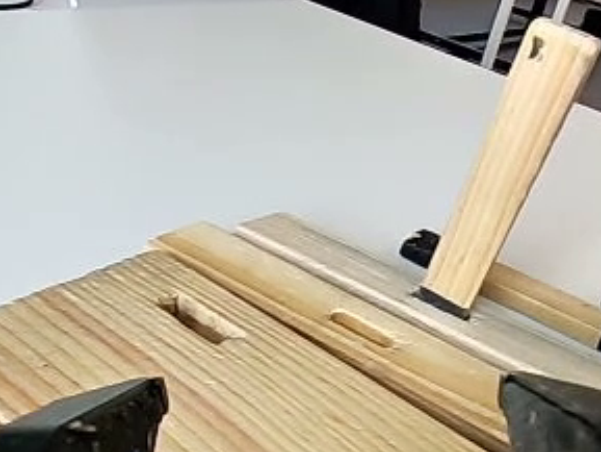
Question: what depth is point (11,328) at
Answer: About 0.220 meters.

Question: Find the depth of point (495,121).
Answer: I'd estimate 0.264 meters.

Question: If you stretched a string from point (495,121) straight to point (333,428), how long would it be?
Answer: Approximately 0.141 meters.

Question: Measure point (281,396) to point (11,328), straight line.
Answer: Best guess: 0.098 meters.

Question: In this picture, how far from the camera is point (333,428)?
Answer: I'd say 0.204 meters.

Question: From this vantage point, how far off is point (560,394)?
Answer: It's 0.080 meters away.

